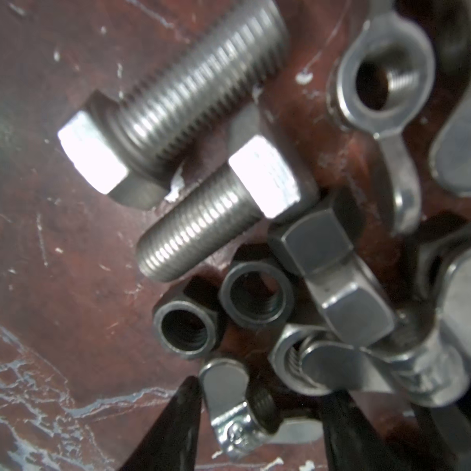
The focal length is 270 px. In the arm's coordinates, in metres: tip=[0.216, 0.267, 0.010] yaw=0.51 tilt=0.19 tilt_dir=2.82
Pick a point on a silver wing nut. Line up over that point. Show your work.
Silver wing nut: pixel (236, 412)
Where the gripper would land: (260, 387)
Offset right in the picture ≈ -0.006 m
Offset up in the picture ≈ 0.002 m
Picture right, in the arm's axes = (cos(yaw), sin(yaw)) = (cos(0.51), sin(0.51)) = (0.873, 0.488)
Picture up, in the arm's axes = (-sin(yaw), cos(yaw)) = (-0.488, 0.873)
Move = offset right × picture right + offset up × picture up = -0.006 × (0.873, 0.488) + 0.002 × (-0.488, 0.873) = (-0.006, -0.001) m
New position = tip + move = (0.216, 0.267) + (-0.006, -0.001) = (0.210, 0.266) m
Distance to move = √((-0.006)² + (-0.001)²) = 0.006 m
Lined up before moving (within 0.02 m)? 0.006 < 0.02, so yes
